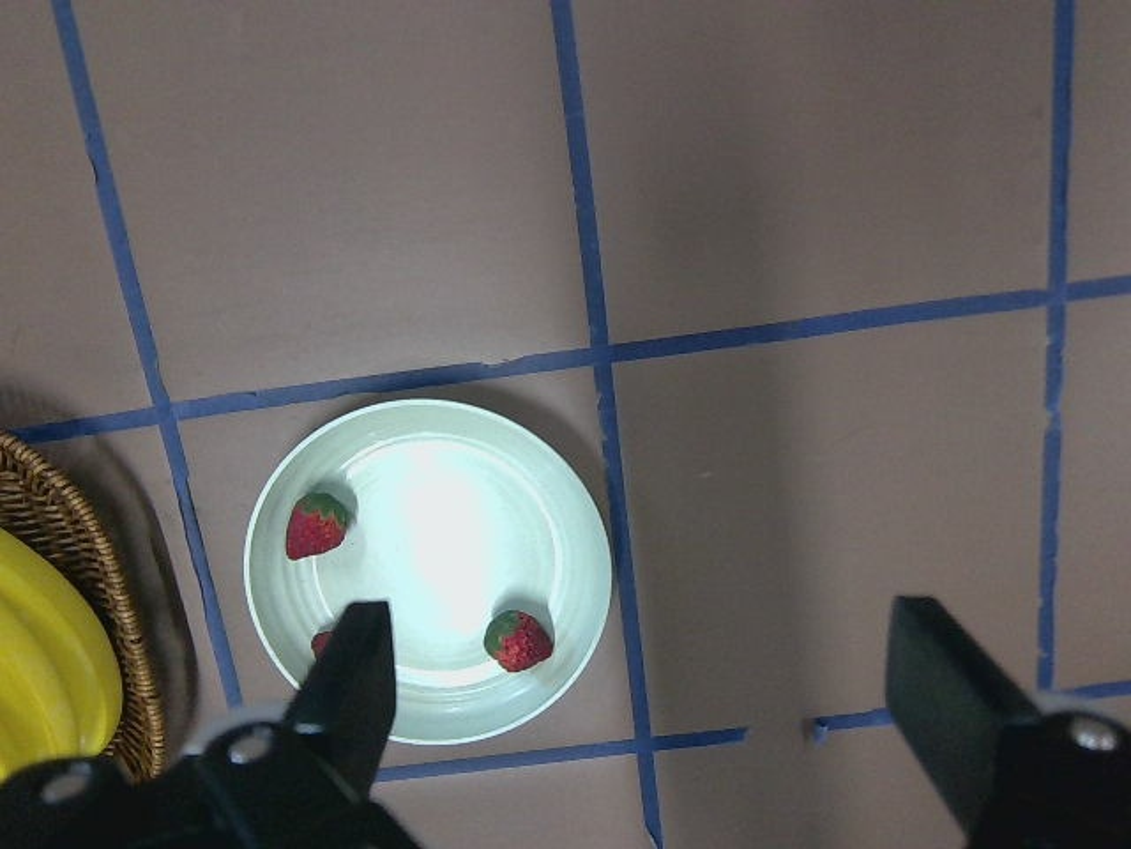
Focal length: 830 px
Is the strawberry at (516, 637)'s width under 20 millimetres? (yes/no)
no

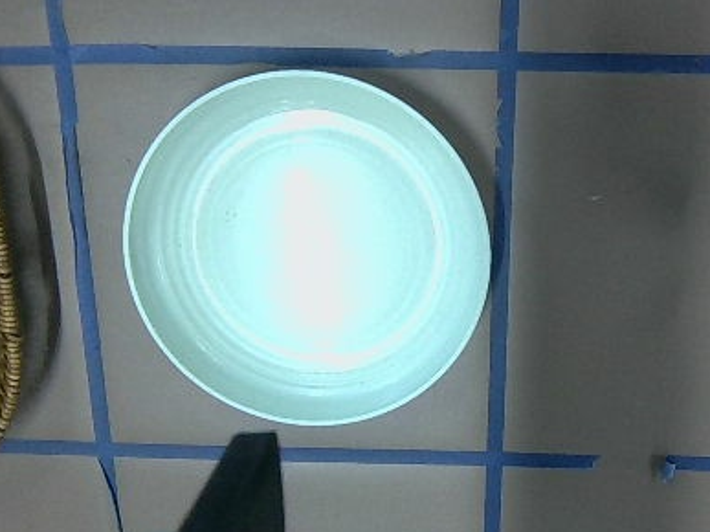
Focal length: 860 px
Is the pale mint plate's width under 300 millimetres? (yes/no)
yes

